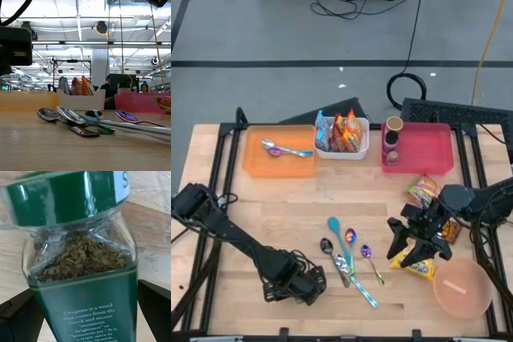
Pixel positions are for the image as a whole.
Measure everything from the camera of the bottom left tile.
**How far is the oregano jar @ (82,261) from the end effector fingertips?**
5.1 cm

